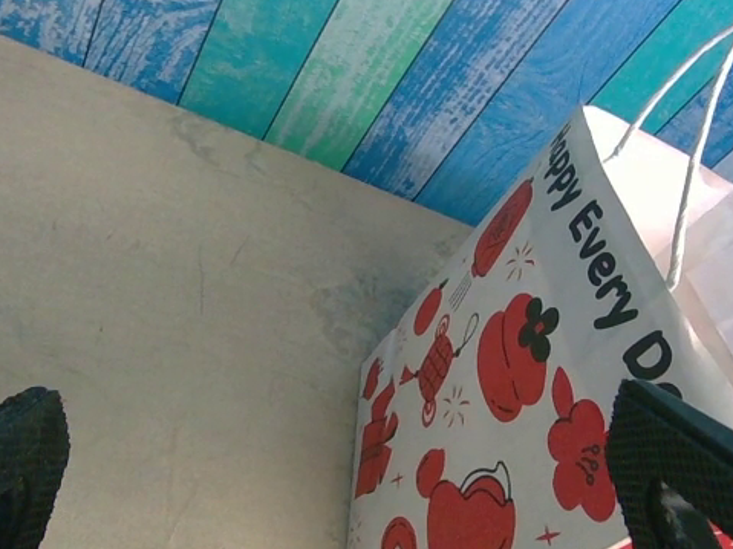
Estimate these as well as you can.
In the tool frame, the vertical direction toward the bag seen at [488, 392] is down.
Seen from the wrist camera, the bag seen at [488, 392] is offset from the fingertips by 7.0 cm right.
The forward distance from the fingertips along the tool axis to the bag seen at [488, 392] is 13.7 cm.
